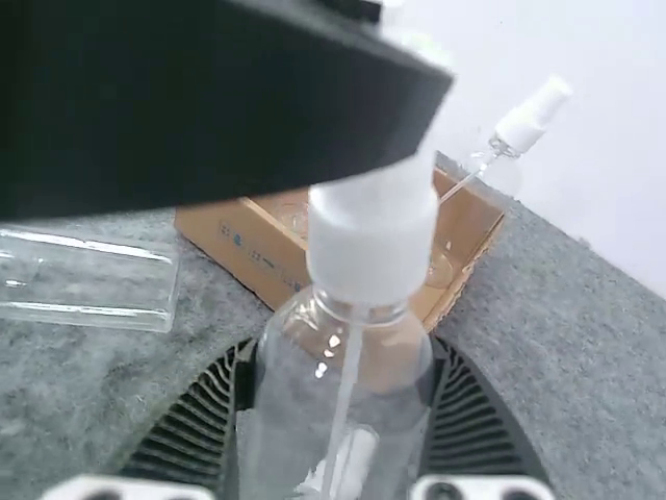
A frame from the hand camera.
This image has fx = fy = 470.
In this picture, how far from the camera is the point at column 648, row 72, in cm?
37.4 cm, roughly.
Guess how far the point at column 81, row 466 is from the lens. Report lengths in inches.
I'd estimate 7.3 in.
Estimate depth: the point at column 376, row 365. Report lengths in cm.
11.0 cm or so.
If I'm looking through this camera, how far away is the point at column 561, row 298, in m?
Estimated at 0.378 m.
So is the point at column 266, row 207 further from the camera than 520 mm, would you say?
No
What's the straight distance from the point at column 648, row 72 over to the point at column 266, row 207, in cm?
About 32.1 cm apart.
